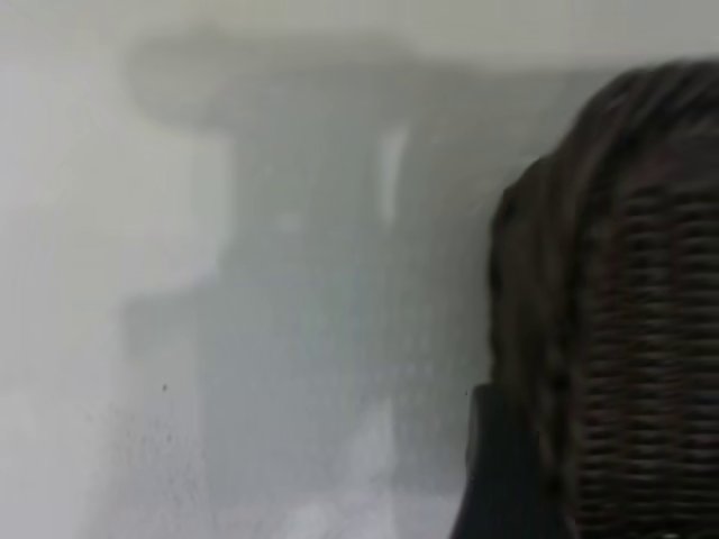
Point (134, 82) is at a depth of 22 cm.
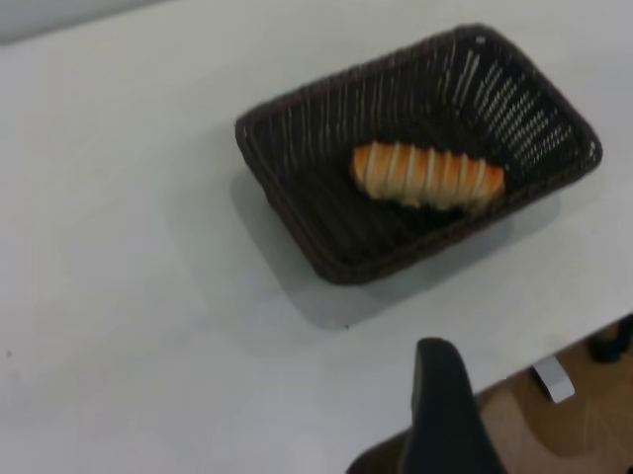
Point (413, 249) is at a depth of 48 cm.
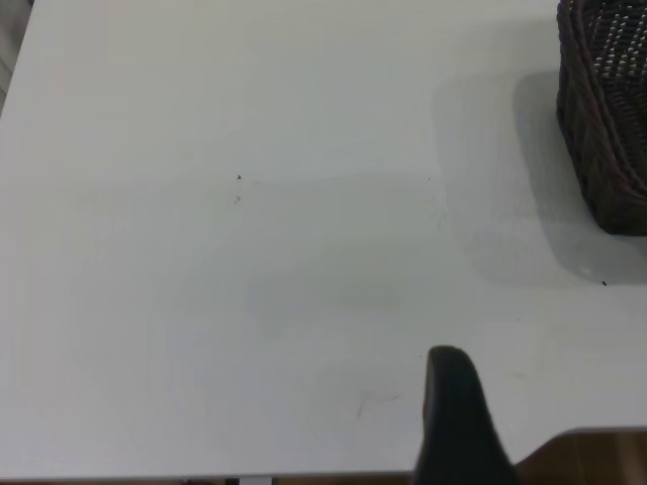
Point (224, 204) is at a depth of 50 cm.
